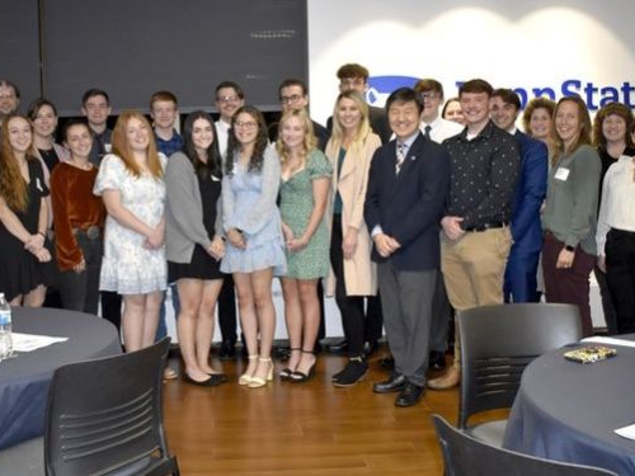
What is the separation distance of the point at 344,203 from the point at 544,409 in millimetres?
3039

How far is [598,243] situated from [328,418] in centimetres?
184

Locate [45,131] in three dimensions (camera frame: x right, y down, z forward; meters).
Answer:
(-1.68, -0.66, 5.15)

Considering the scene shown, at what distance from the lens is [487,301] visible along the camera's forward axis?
473 centimetres

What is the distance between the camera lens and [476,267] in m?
4.67

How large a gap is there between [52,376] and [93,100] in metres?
3.37

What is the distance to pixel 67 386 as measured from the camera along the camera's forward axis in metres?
2.31

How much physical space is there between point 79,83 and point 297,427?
349cm

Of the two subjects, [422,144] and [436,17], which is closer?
[422,144]

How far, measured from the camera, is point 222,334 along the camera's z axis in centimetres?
584

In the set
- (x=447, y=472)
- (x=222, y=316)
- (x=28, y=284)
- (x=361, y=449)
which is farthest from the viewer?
(x=222, y=316)

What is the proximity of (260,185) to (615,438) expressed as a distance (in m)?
3.12

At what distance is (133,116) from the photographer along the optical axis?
4680mm

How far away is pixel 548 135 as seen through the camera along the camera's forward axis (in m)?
5.50

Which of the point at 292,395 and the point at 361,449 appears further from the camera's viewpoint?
the point at 292,395

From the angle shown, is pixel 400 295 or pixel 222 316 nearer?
pixel 400 295

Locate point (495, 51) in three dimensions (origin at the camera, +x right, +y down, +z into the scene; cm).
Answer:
(138, -144, 669)

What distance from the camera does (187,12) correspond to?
6.50m

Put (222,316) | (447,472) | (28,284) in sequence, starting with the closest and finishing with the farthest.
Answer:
(447,472), (28,284), (222,316)

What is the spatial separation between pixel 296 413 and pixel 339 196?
4.54 feet

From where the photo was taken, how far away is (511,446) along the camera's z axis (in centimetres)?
239

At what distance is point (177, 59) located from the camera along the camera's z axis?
6.52m

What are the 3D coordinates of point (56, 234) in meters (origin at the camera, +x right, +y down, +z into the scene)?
(-1.52, -0.02, 4.86)
